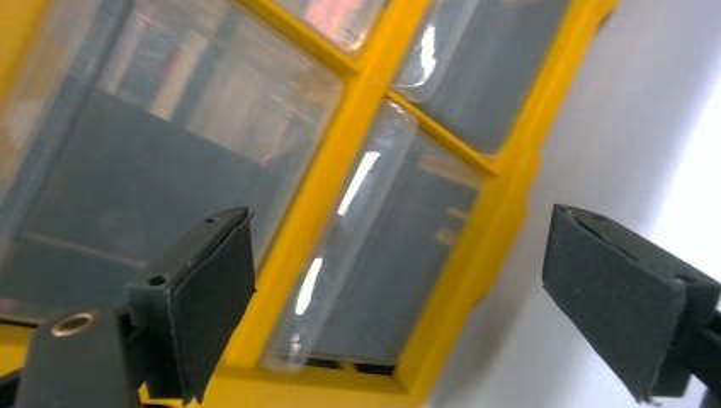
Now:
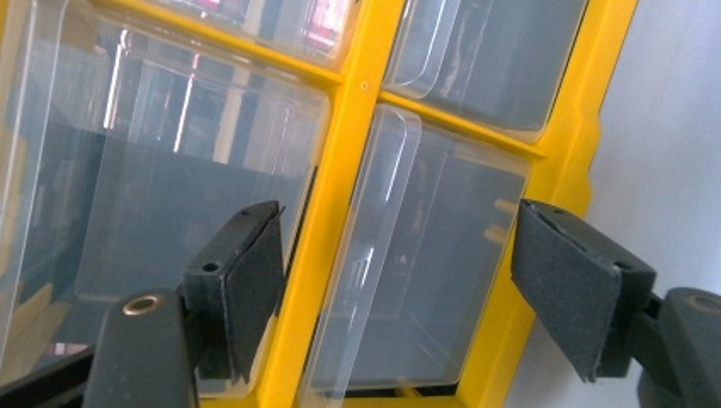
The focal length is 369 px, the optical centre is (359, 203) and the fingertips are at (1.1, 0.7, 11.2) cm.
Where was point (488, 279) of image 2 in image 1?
[434, 276]
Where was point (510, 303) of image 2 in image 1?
[451, 300]
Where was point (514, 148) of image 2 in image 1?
[476, 164]
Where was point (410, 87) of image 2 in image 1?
[411, 90]
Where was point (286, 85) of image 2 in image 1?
[307, 66]
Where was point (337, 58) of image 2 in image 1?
[359, 50]
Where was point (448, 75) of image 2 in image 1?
[443, 87]
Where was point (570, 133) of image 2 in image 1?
[519, 159]
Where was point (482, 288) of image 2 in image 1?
[427, 283]
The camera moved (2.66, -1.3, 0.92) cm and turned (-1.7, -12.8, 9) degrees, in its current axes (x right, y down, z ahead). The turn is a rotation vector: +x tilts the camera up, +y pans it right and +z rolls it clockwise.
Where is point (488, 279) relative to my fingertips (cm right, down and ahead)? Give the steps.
Match in image 1: (434, 276)
Lens distortion: small
Corrected for the turn = (434, 276) rotated by (1.7, 12.8, -9) degrees = (535, 250)
Parallax in x = 535 − 488 = 47 px
Pixels from centre = 535 − 359 = 176 px
Depth = (focal length × move right − pixels from centre × move ahead) ÷ parallax = (369 × 2.66 − 176 × 0.92) ÷ 47 = (981.54 − 161.92) ÷ 47 = 819.62 ÷ 47 = 17.4 cm
Right of the camera = (x − centre x) × depth ÷ focal length = (488 − 359) × 17.4 ÷ 369 = 6.1 cm
Down from the camera = (y − centre y) × depth ÷ focal length = (279 − 203) × 17.4 ÷ 369 = 3.6 cm
From the fingertips = (right, down, depth) − fingertips = (6.1, 3.6, 17.4) − (1.1, 0.7, 11.2) = (5.0, 2.9, 6.2) cm
Would the fingertips close on that exact spot? no
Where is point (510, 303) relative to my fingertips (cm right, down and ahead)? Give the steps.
Match in image 1: (451, 300)
Lens distortion: small
Corrected for the turn = (451, 300) rotated by (1.7, 12.8, -9) degrees = (559, 273)
Parallax in x = 559 − 510 = 49 px
Pixels from centre = 559 − 359 = 200 px
Depth = (focal length × move right − pixels from centre × move ahead) ÷ parallax = (369 × 2.66 − 200 × 0.92) ÷ 49 = (981.54 − 184) ÷ 49 = 797.54 ÷ 49 = 16.3 cm
Right of the camera = (x − centre x) × depth ÷ focal length = (510 − 359) × 16.3 ÷ 369 = 6.7 cm
Down from the camera = (y − centre y) × depth ÷ focal length = (303 − 203) × 16.3 ÷ 369 = 4.4 cm
From the fingertips = (right, down, depth) − fingertips = (6.7, 4.4, 16.3) − (1.1, 0.7, 11.2) = (5.6, 3.7, 5.1) cm
Would the fingertips close on that exact spot? no
